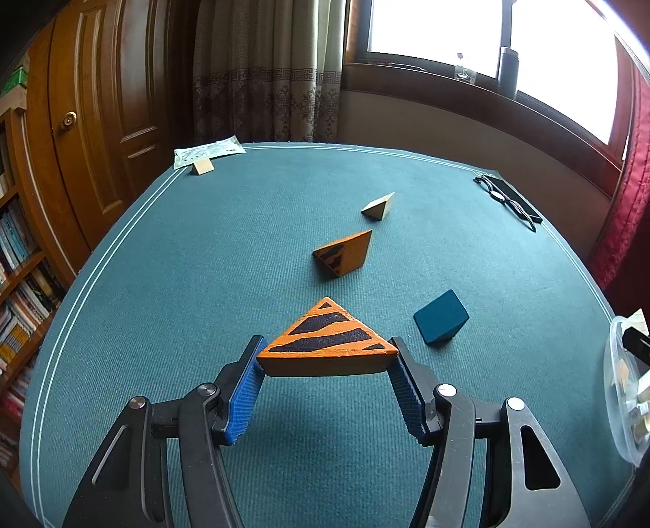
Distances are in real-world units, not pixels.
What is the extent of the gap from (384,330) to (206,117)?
1.039 meters

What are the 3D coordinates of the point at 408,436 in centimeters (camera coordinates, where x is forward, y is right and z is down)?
(12.5, 5.1, 10.0)

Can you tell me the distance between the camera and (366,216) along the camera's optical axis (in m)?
0.288

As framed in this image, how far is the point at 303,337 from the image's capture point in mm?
99

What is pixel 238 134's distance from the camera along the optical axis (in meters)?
0.815

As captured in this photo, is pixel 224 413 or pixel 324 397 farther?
pixel 324 397

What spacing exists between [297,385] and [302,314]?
56 millimetres

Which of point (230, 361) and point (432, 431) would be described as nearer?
point (432, 431)

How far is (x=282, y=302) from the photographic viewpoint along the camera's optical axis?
19.2 cm

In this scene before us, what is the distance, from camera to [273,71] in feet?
2.149

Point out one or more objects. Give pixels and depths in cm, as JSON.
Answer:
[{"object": "orange striped wedge", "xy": [325, 341], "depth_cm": 9.7}]

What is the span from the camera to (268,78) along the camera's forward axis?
0.681m

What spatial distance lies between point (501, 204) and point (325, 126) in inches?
26.67

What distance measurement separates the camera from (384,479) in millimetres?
105

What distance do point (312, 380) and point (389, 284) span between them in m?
0.109

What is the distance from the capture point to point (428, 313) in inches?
7.16

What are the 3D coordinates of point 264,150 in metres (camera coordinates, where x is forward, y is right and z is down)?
(0.438, -0.119, -0.244)

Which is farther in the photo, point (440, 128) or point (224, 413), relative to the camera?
point (440, 128)
